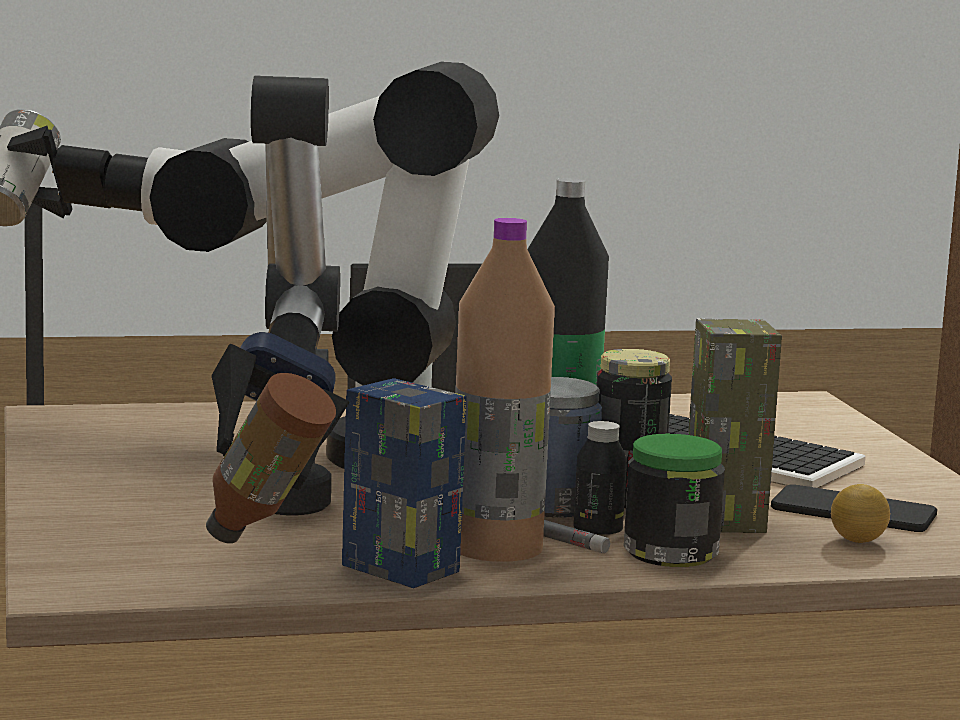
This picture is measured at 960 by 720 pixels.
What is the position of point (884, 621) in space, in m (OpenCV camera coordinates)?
(0.826, 0.534, 4.087)

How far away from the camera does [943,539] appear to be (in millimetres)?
1966

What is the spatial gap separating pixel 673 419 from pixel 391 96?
54.2cm

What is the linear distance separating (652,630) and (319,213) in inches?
91.46

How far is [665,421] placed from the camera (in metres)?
2.015

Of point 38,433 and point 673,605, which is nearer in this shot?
point 673,605

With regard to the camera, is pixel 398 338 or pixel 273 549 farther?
pixel 398 338

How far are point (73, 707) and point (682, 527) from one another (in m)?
1.942

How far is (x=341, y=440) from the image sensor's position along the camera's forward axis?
2.111m

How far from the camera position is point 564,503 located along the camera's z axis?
1.976 m

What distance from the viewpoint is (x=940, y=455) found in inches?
199.92

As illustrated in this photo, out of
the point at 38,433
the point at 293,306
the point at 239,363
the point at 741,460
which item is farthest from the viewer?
the point at 38,433

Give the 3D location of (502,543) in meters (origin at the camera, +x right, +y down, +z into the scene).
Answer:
(0.021, 0.169, 1.843)

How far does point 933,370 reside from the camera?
633.5cm

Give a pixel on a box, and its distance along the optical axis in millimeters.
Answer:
(738, 412), 1931 millimeters

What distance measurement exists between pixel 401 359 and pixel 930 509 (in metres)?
0.562

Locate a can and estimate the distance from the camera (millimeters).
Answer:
(21, 165), 2145 millimeters

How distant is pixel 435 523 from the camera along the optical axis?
5.817 ft

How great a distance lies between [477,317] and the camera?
1.803m
